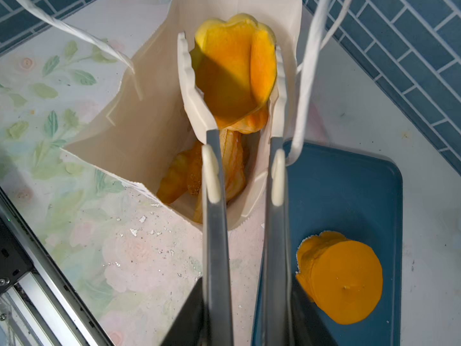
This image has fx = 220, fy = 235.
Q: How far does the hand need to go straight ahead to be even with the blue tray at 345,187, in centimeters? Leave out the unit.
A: 31.4
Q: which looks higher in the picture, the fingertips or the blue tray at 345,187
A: the blue tray at 345,187
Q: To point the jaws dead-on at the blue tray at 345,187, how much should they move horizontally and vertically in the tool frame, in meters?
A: 0.214 right and 0.153 down
